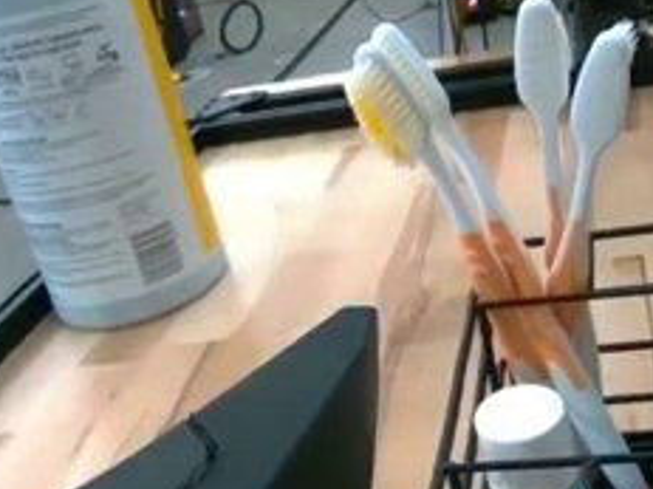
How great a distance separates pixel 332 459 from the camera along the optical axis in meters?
0.082

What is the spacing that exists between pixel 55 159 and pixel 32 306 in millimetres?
112

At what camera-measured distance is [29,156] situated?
0.515 m

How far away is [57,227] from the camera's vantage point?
0.527 metres

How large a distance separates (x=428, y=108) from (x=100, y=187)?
0.311m

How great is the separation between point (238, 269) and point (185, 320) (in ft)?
0.162

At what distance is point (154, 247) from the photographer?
1.748 ft

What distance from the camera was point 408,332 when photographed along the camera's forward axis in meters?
0.461

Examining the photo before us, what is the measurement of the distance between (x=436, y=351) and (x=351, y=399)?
0.362m

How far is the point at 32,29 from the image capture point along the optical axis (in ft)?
1.570

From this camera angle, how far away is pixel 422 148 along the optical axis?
0.250m

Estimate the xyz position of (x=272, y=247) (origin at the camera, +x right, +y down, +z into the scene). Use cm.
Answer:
(-3.1, 0.1, 57.7)

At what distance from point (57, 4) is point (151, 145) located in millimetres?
90

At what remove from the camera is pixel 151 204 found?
1.733ft

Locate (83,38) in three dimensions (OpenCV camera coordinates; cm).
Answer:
(-12.4, -10.8, 48.7)

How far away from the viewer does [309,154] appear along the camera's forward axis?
0.687 meters

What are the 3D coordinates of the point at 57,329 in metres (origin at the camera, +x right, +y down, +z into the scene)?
(-0.155, 0.049, 0.566)
